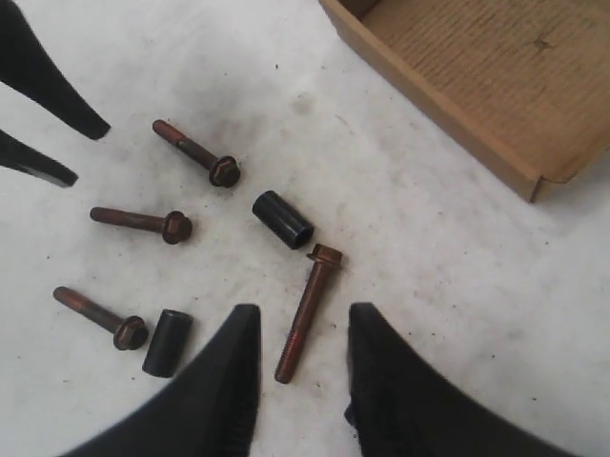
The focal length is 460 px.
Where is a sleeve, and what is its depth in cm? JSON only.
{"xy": [283, 219], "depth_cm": 25.0}
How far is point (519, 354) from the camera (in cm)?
21.5
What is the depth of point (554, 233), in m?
0.223
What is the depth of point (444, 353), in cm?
22.4
